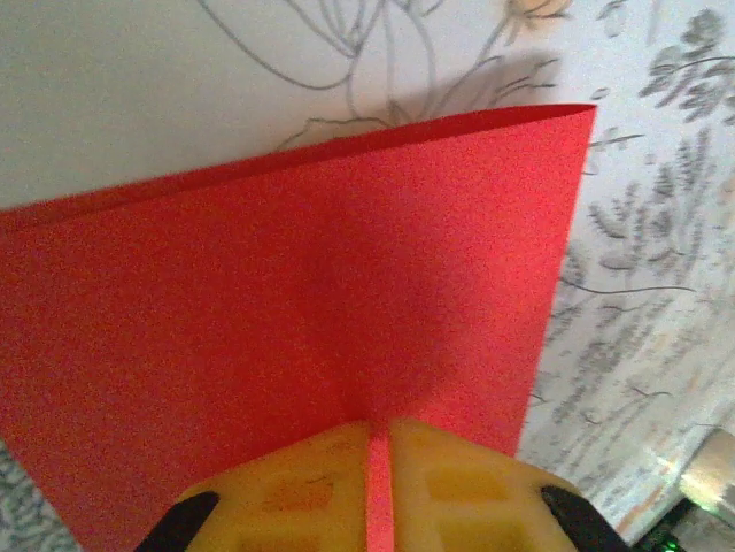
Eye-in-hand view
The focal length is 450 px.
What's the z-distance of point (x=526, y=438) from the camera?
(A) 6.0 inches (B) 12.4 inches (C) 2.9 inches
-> A
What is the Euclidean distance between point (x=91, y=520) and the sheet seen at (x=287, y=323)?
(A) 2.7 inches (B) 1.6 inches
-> B
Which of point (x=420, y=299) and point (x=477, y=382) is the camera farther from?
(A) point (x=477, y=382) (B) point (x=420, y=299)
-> A
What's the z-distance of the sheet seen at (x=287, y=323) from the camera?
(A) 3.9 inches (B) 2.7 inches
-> B
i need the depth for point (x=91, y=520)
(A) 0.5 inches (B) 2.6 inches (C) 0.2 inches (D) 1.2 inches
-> B
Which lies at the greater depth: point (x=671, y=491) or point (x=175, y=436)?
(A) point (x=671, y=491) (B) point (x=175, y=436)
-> A
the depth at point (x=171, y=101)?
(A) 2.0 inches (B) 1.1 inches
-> A
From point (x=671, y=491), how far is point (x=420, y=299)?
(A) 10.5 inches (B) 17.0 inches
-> B
